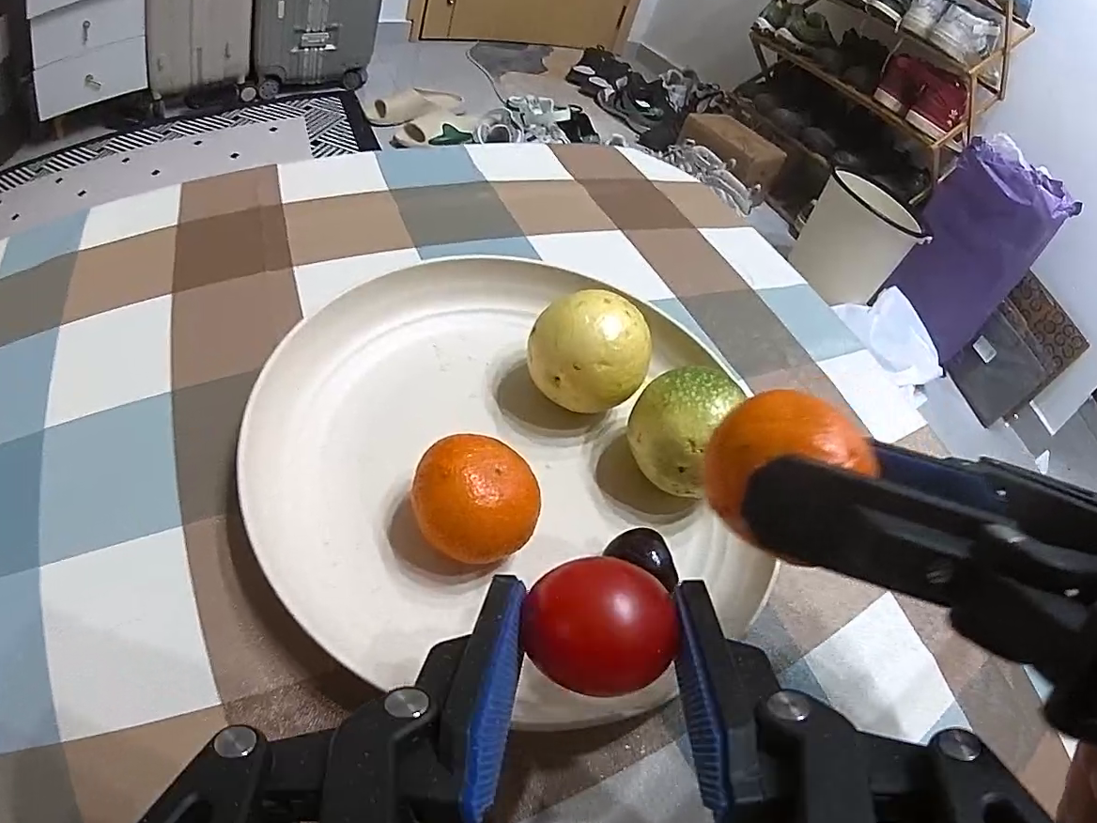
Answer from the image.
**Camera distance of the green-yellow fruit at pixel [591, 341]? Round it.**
About 20cm.

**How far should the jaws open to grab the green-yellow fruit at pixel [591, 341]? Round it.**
Just about 5cm.

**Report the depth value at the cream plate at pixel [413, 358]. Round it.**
Close to 23cm.

